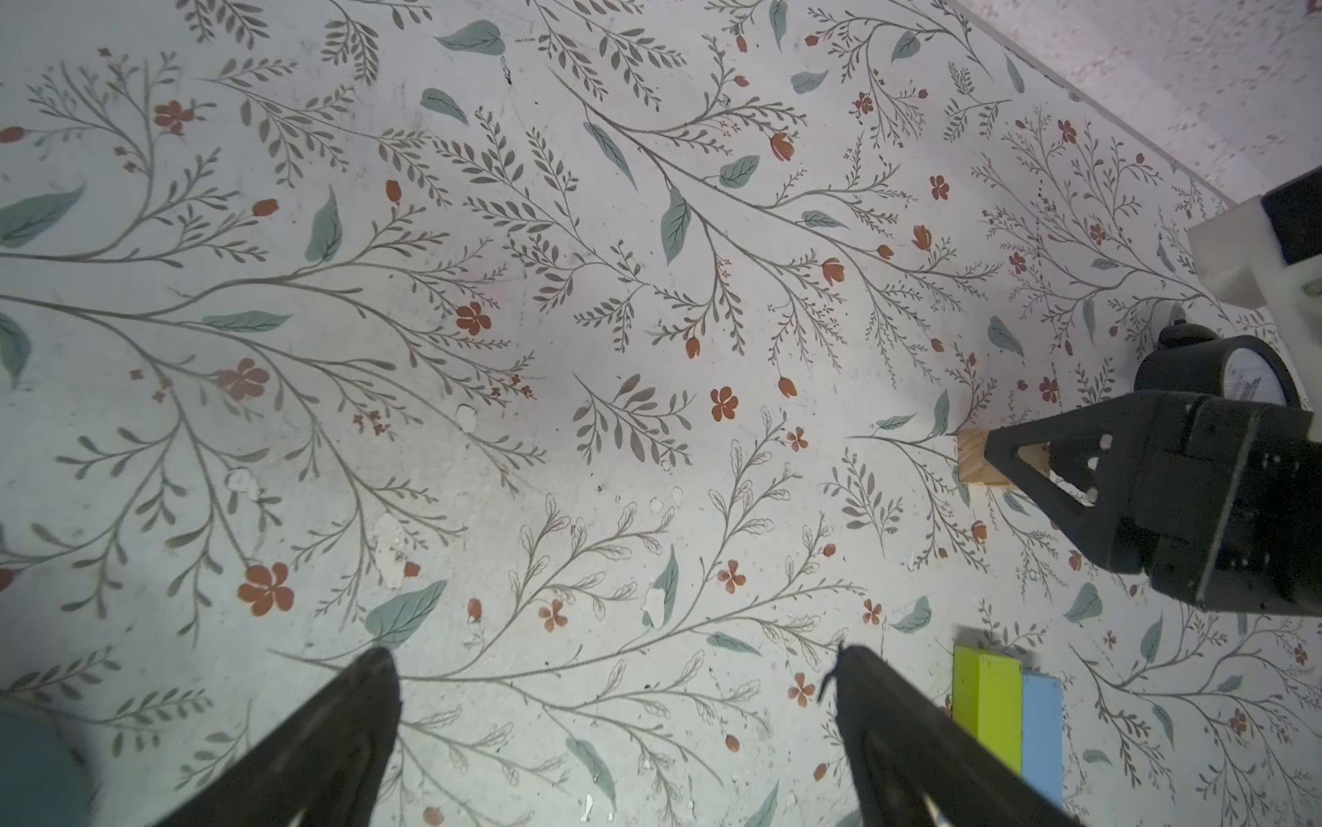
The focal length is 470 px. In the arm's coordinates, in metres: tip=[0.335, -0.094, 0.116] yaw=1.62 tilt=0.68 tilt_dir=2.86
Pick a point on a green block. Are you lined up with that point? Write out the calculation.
Green block: at (989, 676)
Where the gripper would land if lowered straight down: (551, 579)
Gap right in the image: about 0.228 m
Gap up in the image: about -0.054 m
Image right, in the arm's axes = (cos(yaw), sin(yaw)) = (cos(1.62), sin(1.62)) = (-0.049, 0.999)
Image up, in the arm's axes = (-sin(yaw), cos(yaw)) = (-0.999, -0.049)
Move = gap right * image right + gap up * image up = 0.228 * (-0.049, 0.999) + (-0.054) * (-0.999, -0.049) = (0.043, 0.230) m
New position = tip + move = (0.335, -0.094) + (0.043, 0.230) = (0.378, 0.136) m
Length of the move = sqrt(0.043^2 + 0.230^2) = 0.234 m
Lined up (within 0.02 m)? 0.234 >= 0.02, so no
